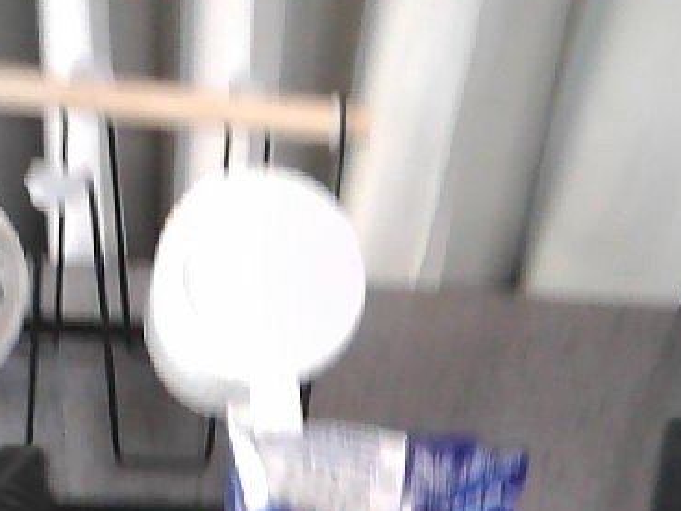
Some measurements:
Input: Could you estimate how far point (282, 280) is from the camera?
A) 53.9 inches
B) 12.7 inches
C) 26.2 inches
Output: B
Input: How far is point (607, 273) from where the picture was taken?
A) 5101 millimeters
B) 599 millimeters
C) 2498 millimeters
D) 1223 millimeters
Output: B
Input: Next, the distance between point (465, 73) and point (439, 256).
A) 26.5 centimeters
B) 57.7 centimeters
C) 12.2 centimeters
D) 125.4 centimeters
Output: C
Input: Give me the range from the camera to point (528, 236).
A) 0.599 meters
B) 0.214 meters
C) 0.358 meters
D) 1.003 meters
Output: A
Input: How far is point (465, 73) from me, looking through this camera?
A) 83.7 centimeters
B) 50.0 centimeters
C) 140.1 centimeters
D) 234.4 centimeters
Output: B
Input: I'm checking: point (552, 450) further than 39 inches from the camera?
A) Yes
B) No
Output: B
